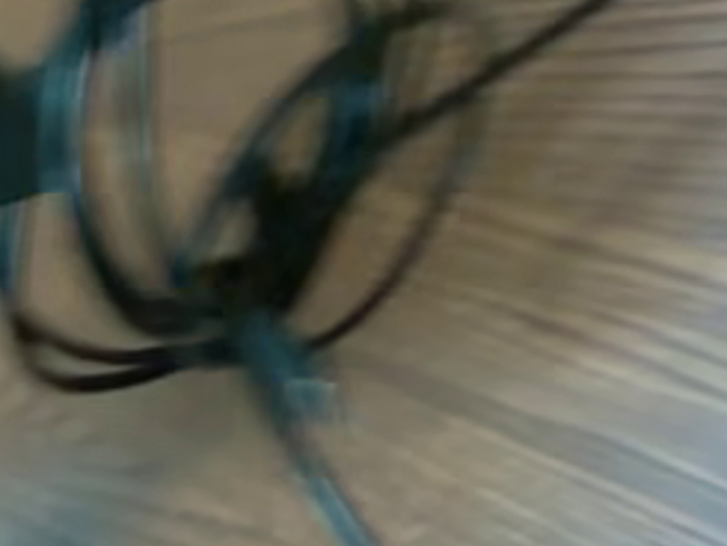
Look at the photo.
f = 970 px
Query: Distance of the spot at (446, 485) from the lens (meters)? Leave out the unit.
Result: 0.383
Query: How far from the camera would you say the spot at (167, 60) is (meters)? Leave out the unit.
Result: 0.492
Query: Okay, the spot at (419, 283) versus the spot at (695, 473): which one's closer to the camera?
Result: spot at (695, 473)
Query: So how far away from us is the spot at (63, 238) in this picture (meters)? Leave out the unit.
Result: 0.535
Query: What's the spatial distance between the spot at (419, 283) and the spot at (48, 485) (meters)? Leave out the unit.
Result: 0.267
